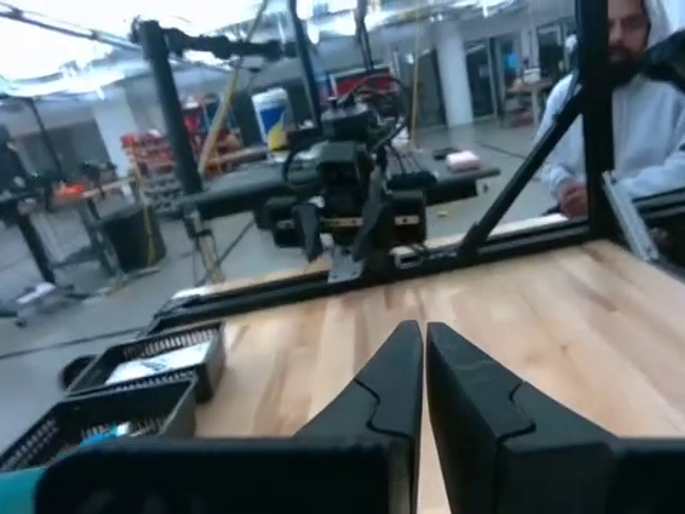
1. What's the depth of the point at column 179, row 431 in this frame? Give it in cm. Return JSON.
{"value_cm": 47.1}
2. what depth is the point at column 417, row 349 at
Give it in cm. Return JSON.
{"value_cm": 8.8}
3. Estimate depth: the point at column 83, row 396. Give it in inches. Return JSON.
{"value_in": 20.4}
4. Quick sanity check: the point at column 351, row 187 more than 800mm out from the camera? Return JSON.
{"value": false}
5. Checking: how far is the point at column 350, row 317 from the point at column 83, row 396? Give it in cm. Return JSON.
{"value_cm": 34.9}
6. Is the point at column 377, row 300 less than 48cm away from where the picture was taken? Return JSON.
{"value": false}
